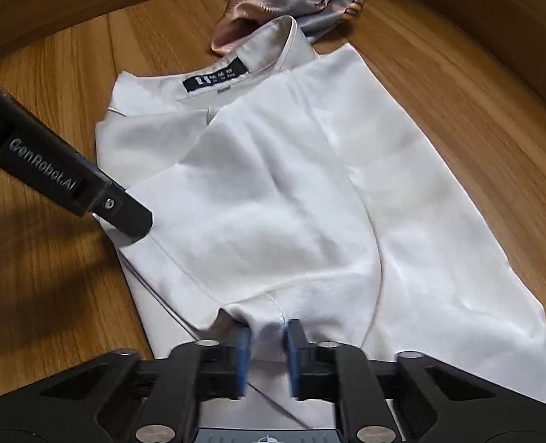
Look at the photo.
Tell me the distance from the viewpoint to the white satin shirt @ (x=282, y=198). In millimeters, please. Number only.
199

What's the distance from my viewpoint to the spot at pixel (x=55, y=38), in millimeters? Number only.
399

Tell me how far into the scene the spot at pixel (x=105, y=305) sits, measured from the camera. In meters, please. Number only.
0.222

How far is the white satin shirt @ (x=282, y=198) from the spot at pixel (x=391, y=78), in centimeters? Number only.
21.7

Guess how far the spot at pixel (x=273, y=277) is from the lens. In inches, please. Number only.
7.2

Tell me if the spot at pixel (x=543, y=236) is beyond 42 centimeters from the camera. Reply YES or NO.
NO

